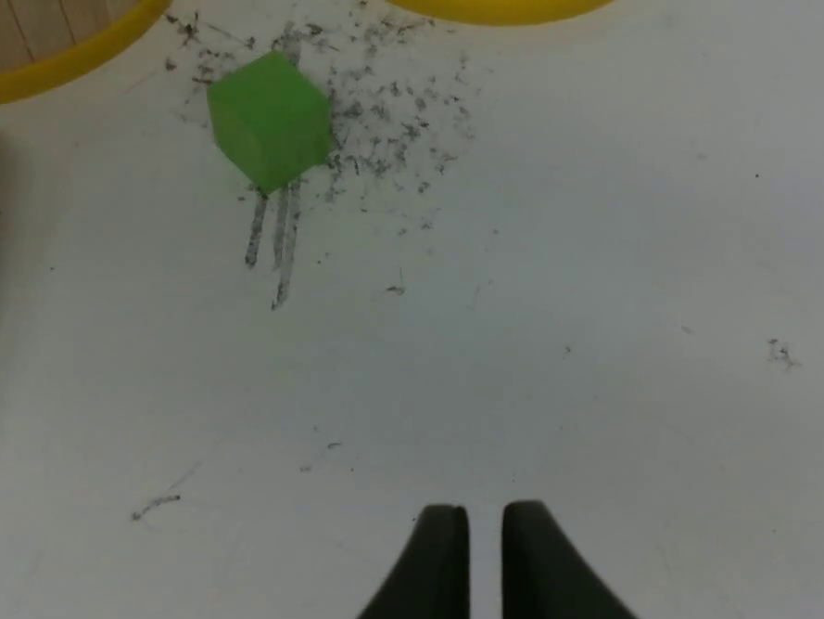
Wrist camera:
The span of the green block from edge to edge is 1.9 inches.
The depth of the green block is 12.7 inches.
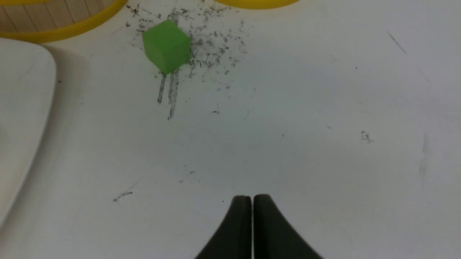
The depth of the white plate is 12.2 inches.
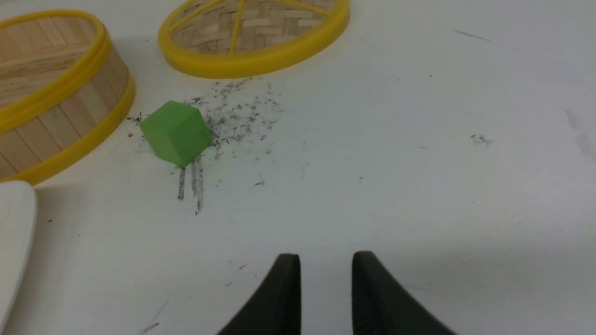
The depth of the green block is 12.3 inches.
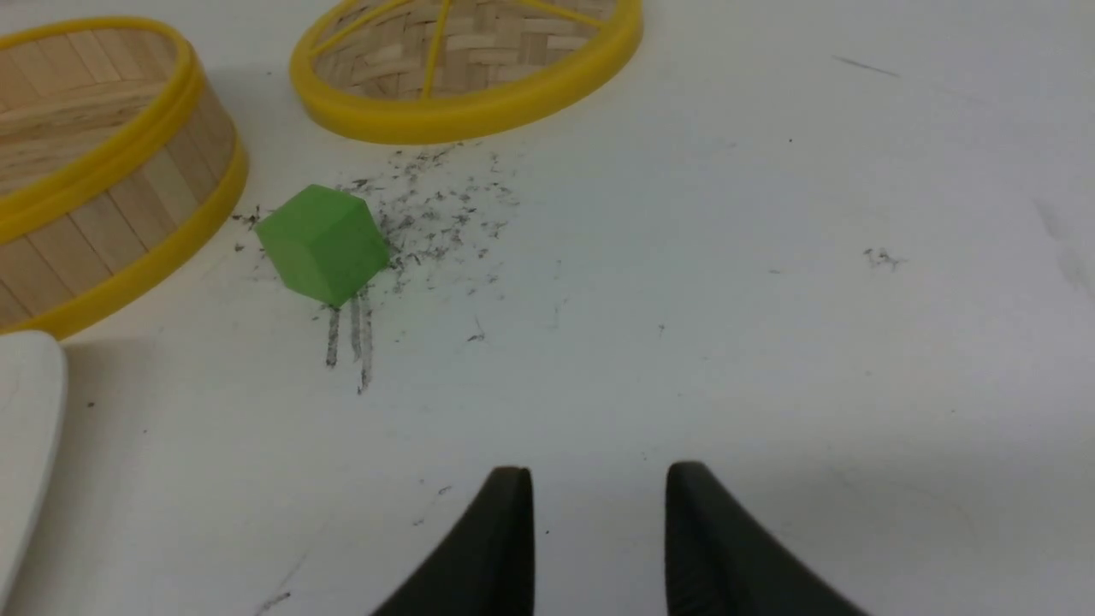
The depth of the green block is 12.3 inches.
